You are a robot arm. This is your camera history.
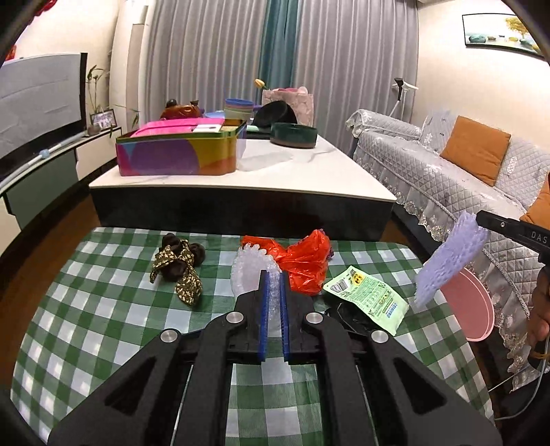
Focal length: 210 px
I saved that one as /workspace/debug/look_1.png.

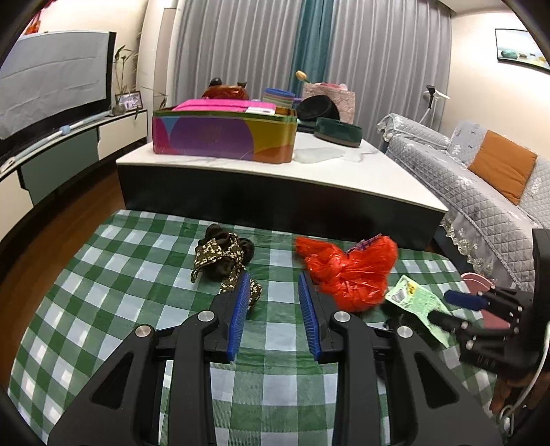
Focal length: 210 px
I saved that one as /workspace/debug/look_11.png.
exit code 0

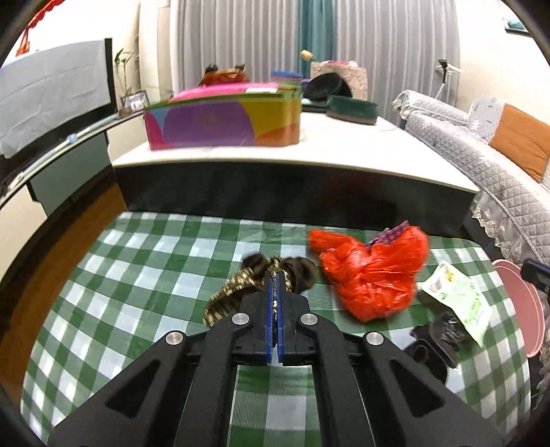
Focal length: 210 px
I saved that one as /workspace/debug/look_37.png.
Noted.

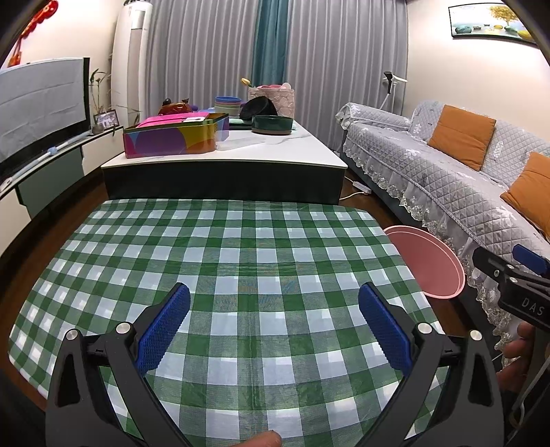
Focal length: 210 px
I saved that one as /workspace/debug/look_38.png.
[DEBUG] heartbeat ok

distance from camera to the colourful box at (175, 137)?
0.40 m
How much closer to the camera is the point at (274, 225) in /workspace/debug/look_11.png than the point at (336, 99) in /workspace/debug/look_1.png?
1.49 m
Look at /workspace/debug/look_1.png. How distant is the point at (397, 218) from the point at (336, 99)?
1.43 m
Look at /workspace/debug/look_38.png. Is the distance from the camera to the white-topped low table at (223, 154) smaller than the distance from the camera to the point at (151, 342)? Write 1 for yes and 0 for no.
0
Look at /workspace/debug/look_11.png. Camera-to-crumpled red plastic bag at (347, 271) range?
0.21 m
